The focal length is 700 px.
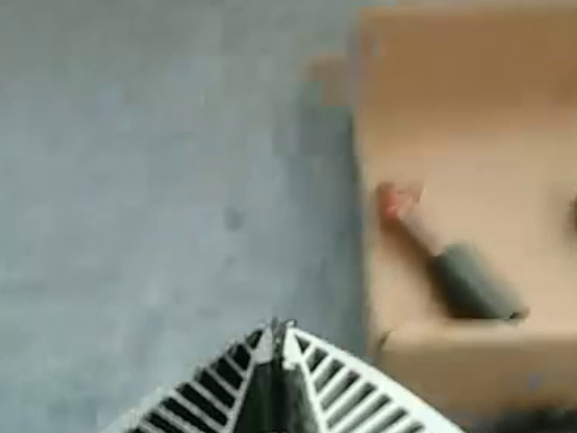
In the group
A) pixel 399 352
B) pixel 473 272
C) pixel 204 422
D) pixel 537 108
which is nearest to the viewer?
pixel 204 422

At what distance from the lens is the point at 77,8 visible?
38.2 cm

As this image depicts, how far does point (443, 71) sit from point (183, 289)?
0.141 metres

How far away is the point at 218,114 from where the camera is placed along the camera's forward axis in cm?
32.6

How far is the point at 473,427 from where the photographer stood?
0.749 ft

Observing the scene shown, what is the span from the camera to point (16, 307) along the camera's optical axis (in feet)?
0.909

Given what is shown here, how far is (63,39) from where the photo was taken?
36.9 cm

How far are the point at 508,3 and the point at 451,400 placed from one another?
0.509ft

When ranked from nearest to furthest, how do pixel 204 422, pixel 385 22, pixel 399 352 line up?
pixel 204 422, pixel 399 352, pixel 385 22

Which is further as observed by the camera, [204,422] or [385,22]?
[385,22]

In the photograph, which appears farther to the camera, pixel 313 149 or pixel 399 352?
pixel 313 149

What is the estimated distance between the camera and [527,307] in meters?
0.248

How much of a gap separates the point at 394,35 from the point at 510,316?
12.1 cm

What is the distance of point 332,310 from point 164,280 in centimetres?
6.7

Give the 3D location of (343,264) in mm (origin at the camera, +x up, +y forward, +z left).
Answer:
(-19, 272, -21)

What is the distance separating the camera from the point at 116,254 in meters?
0.287

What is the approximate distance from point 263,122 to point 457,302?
128mm

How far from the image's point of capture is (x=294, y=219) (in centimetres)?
28.7

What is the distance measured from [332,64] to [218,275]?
12.4 cm

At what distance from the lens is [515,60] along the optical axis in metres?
0.294

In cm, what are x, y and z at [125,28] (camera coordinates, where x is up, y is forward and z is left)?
(9.6, 36.8, 8.3)

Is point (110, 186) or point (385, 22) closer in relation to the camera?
point (385, 22)

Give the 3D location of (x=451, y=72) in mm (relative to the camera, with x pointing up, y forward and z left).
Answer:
(61, 298, -69)
